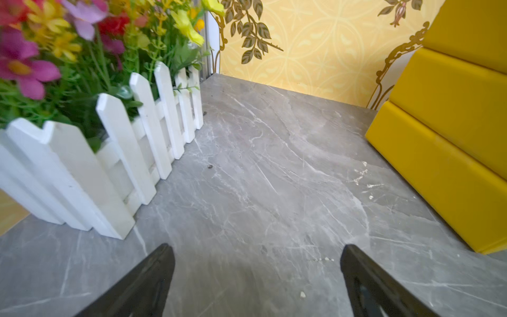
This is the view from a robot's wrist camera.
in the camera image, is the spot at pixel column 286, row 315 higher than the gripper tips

no

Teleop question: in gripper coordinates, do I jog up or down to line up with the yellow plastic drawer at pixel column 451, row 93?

up

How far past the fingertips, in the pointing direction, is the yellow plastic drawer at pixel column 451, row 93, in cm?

15.3 cm

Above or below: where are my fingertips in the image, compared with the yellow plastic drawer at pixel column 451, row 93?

below

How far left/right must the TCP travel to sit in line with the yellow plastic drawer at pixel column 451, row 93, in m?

0.232 m to the right

